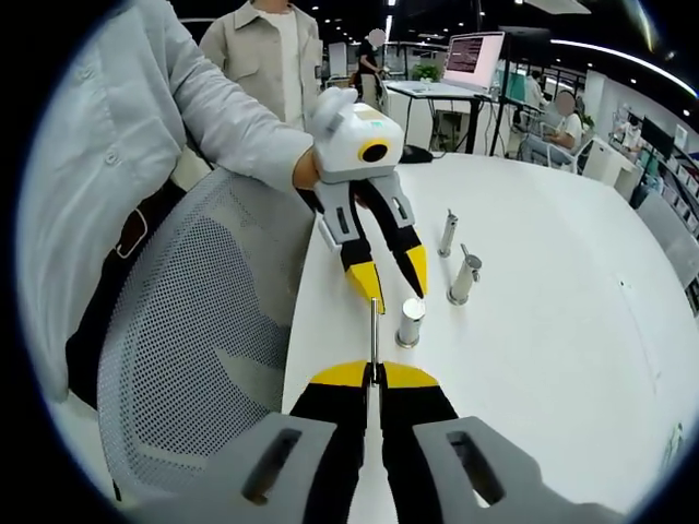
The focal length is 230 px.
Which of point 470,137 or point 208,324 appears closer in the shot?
point 208,324

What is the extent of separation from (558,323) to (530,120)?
3.201m

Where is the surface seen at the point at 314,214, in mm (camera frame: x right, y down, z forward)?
(-85, -86, 387)

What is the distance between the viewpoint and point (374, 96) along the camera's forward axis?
2820 mm

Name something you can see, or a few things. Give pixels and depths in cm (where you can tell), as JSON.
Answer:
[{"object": "grey mesh chair", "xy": [197, 349]}, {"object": "bare pin", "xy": [411, 323], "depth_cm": 18.6}, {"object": "cotter pin", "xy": [372, 326]}]

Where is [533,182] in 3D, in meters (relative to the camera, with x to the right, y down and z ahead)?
(0.449, -0.215, 0.463)

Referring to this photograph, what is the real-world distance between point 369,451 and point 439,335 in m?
0.140

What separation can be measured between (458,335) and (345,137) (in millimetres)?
222

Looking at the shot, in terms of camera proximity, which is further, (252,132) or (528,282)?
(528,282)

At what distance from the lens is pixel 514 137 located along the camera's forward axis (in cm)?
202.3

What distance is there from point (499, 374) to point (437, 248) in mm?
191

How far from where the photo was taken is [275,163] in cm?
24.0

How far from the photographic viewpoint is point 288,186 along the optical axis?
260 millimetres

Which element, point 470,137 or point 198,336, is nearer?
point 198,336

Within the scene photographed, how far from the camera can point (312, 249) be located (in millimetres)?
329

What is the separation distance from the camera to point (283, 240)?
31.4 centimetres

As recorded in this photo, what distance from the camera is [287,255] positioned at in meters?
0.316

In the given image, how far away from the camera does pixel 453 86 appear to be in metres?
0.599
